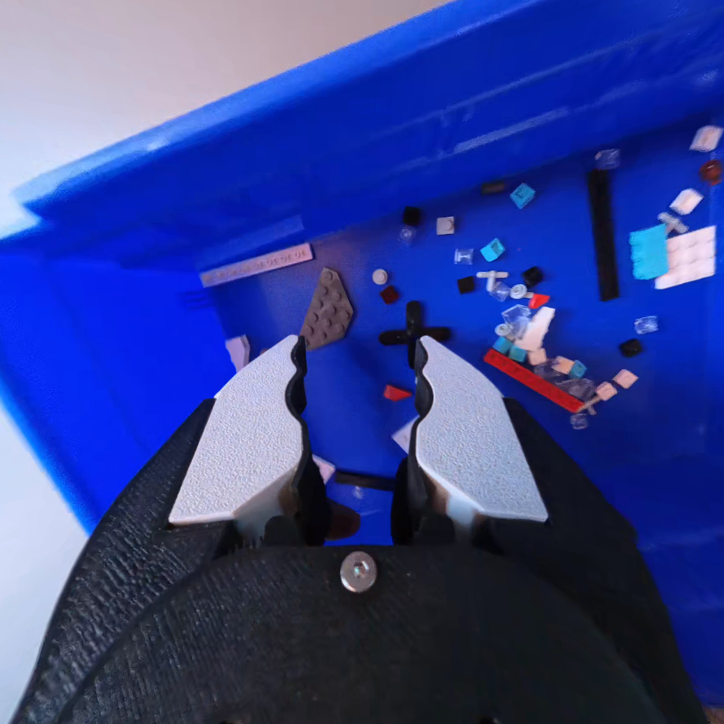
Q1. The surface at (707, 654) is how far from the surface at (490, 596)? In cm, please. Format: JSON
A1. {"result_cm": 15.1}

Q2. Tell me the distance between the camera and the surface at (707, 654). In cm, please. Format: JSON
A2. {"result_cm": 11.5}

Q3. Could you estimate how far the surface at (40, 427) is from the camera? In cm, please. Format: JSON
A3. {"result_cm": 9.1}

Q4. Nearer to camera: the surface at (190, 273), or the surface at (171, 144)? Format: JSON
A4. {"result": "surface at (171, 144)"}

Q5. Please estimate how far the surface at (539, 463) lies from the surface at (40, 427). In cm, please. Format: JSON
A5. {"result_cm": 14.0}

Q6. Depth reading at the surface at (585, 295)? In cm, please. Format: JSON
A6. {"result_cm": 16.4}

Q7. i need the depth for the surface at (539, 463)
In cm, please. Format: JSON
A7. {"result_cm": 7.1}

